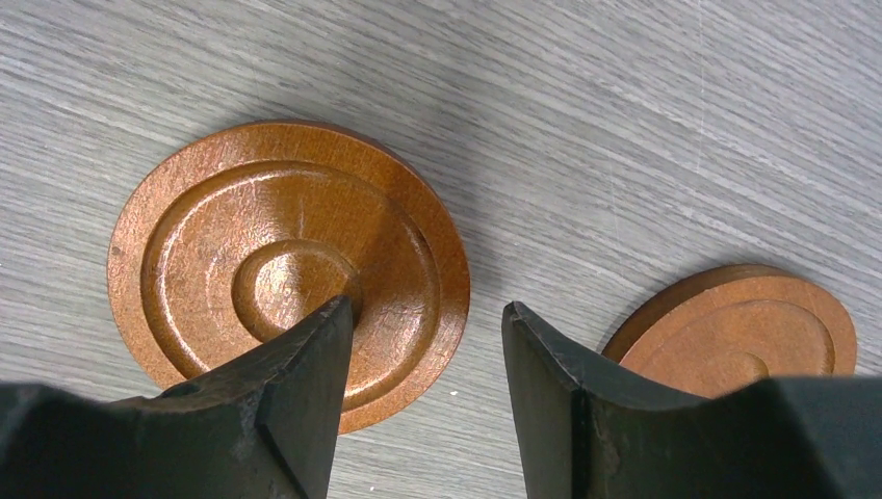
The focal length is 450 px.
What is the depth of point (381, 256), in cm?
14.2
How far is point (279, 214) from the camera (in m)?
0.14
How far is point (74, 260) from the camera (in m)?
0.14
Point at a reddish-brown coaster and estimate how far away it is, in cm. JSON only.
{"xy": [743, 324], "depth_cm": 17.0}
